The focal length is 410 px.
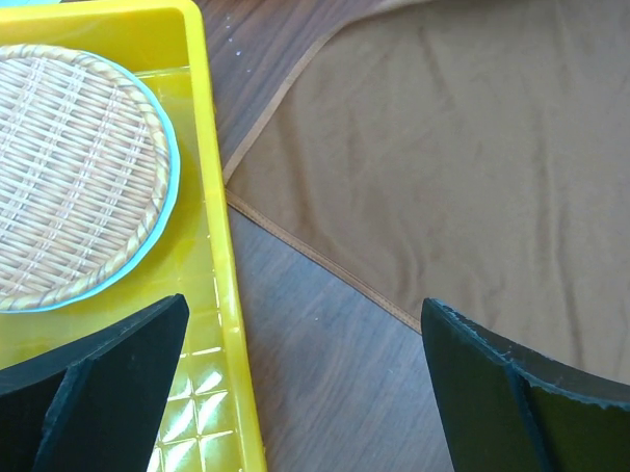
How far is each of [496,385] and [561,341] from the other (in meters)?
0.278

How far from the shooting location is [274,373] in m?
0.290

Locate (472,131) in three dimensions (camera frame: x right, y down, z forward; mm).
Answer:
(134, -89, 341)

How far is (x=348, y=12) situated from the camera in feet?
1.168

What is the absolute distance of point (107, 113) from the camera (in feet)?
0.916

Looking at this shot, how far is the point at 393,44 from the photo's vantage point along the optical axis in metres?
0.353

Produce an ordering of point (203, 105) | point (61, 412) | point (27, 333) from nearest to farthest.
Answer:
point (61, 412)
point (203, 105)
point (27, 333)

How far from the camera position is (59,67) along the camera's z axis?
0.279 meters

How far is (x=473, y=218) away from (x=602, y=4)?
258 mm

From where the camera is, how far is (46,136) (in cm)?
27.7

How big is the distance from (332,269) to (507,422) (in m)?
0.231

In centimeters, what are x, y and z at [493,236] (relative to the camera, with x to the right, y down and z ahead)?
(14.4, 0.0, 32.3)

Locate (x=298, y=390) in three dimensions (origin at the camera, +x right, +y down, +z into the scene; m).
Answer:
(-0.011, 0.111, 0.289)

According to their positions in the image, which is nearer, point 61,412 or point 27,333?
point 61,412

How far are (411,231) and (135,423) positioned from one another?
25.0 cm

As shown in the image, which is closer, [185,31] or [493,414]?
[493,414]

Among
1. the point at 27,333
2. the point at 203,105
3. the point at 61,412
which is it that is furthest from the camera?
the point at 27,333

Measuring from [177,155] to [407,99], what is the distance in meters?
0.194

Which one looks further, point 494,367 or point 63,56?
point 63,56

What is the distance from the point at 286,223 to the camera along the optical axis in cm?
31.3

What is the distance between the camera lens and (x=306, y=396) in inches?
11.37

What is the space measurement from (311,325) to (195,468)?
12.3 centimetres

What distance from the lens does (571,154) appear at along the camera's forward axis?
34.3cm
